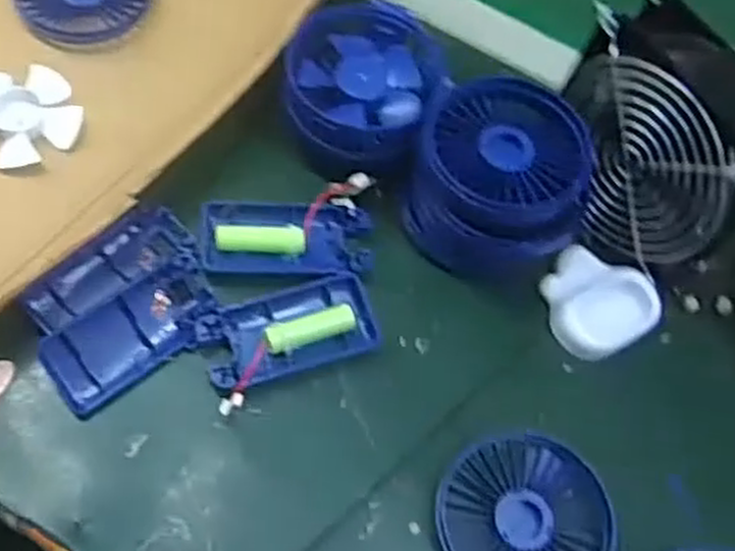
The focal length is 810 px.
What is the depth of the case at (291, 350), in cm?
43.5
